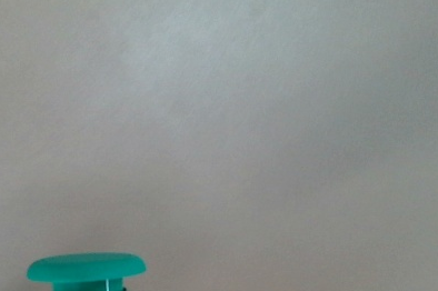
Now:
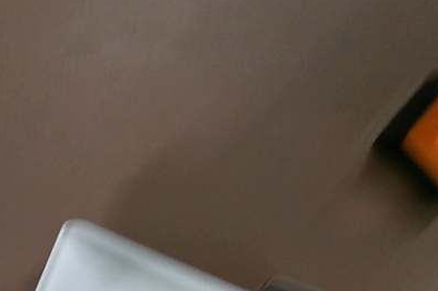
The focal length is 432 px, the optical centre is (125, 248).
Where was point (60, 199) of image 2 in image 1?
out of view
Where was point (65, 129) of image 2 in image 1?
out of view
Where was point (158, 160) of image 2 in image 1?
out of view
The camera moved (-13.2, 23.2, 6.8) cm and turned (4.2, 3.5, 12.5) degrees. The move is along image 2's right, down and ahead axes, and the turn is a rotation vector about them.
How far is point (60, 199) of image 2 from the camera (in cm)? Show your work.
In image 1: out of view, so can't triangulate
Estimated depth ~ 31.1 cm
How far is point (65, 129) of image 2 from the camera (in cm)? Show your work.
In image 1: out of view, so can't triangulate
Estimated depth ~ 30.2 cm
